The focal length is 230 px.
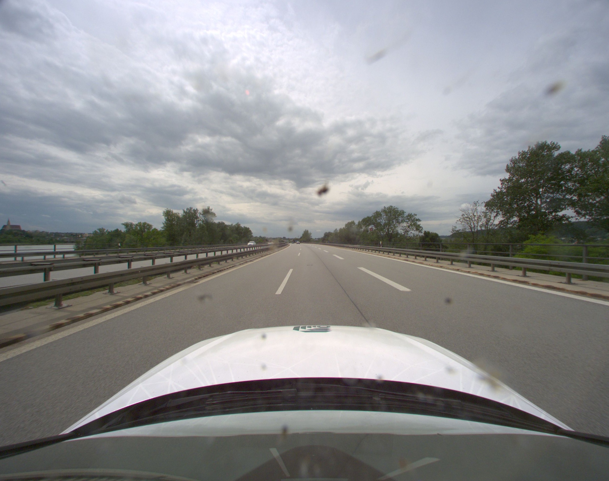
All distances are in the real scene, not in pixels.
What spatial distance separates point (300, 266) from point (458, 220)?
5899cm

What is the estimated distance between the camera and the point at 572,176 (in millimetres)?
38884

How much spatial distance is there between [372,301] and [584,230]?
66.3 metres

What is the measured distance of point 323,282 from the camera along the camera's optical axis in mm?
8161

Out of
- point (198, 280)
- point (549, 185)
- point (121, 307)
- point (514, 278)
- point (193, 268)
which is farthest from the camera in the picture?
point (549, 185)

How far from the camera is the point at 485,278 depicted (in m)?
7.89

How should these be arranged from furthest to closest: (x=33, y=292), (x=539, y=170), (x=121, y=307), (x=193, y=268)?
1. (x=539, y=170)
2. (x=193, y=268)
3. (x=121, y=307)
4. (x=33, y=292)

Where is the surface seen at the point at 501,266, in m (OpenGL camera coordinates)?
(8.64, -1.23, -10.22)

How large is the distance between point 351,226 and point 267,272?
67697 mm

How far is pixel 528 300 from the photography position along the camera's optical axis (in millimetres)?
5147

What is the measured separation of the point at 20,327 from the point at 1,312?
1.01 m

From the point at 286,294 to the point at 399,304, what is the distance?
3.03 meters

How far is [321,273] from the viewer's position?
10.2 metres

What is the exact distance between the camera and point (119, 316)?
4.76 m

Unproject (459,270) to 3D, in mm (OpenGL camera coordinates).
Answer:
(6620, -1362, -10026)

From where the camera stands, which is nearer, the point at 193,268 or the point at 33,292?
the point at 33,292

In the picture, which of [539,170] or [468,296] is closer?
[468,296]

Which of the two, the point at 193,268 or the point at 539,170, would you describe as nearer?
the point at 193,268

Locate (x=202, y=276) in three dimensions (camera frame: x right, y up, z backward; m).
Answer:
(-4.75, -1.67, -10.22)

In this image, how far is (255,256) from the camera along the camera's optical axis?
882 inches

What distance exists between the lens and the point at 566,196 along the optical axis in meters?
39.0

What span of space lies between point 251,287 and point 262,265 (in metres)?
7.08

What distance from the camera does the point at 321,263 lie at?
15.0 metres
